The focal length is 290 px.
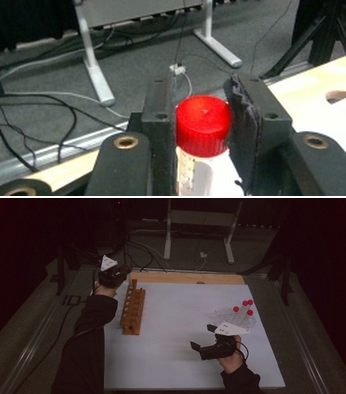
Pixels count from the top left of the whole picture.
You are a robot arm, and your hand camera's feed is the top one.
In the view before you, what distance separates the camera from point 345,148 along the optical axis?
1.109ft

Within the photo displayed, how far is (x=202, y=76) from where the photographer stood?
1555mm

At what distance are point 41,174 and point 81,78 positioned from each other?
131.2cm

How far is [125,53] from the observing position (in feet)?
5.926

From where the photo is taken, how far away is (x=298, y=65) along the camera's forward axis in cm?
157.9

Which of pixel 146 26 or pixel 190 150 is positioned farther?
pixel 146 26

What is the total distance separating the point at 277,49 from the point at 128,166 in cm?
182.6

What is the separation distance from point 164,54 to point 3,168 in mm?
1032

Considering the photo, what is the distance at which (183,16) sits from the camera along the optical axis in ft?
7.209

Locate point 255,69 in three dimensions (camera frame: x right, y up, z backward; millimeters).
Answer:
(455, 159, -1584)

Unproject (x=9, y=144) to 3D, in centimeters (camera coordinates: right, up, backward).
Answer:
(-69.1, -19.9, -123.1)

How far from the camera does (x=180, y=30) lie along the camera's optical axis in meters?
2.016

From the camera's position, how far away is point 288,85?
47.3 centimetres

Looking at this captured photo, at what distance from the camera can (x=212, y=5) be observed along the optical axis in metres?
2.322

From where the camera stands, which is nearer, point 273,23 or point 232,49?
point 232,49

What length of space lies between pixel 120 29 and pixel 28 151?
1127 mm

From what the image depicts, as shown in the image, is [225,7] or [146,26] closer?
[146,26]
